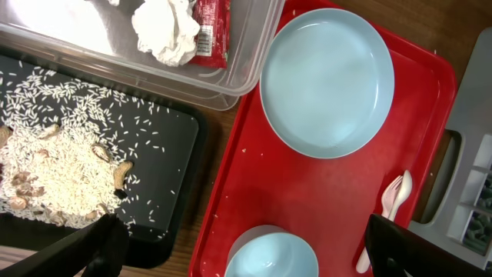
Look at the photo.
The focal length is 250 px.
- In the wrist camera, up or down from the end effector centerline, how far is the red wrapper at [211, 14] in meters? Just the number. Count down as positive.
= -0.076
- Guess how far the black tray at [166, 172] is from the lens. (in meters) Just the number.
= 0.302
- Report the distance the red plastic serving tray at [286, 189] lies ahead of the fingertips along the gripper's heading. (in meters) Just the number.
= 0.203
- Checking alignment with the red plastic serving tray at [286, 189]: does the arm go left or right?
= right
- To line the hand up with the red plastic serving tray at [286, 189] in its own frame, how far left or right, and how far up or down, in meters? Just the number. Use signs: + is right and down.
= (0.054, 0.138)
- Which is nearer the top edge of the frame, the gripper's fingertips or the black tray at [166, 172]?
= the black tray at [166, 172]
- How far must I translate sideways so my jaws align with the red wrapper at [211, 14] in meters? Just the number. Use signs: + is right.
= -0.039
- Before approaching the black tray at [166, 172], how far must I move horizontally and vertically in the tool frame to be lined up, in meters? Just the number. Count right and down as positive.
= (-0.097, 0.097)
